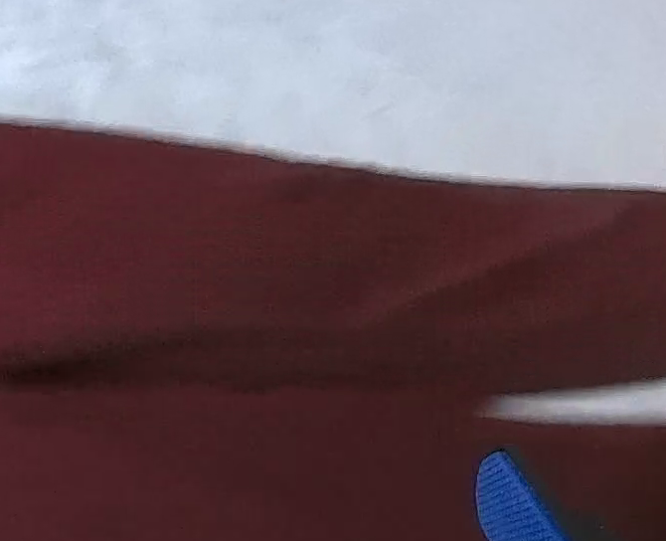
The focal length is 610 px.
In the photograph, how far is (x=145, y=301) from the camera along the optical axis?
0.301 meters

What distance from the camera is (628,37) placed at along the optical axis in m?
0.575

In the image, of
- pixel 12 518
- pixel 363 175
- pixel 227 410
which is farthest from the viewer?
pixel 363 175

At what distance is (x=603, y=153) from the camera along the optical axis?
0.459 m

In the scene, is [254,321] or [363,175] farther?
[363,175]

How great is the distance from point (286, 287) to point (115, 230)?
0.327ft

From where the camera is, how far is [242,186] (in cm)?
36.2

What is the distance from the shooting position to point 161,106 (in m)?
0.388

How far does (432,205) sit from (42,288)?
0.238 m

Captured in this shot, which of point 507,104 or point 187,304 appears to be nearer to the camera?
point 187,304

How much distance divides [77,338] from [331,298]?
0.439ft

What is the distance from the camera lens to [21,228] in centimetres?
30.8

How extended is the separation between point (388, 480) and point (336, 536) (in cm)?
3.8

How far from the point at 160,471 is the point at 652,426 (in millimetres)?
284

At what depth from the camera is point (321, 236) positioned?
1.154 ft

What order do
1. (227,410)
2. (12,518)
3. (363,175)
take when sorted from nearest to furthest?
(12,518), (227,410), (363,175)

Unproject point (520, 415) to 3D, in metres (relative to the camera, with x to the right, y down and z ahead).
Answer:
(0.104, 0.077, 0.320)

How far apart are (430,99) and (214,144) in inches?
6.77

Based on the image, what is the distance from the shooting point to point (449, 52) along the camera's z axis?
489mm

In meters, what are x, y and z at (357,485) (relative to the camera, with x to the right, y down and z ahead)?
(0.014, 0.100, 0.275)

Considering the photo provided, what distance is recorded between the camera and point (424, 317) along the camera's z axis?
1.096 feet

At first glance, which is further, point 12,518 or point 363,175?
point 363,175

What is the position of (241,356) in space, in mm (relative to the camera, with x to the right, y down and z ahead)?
(-45, 43, 301)
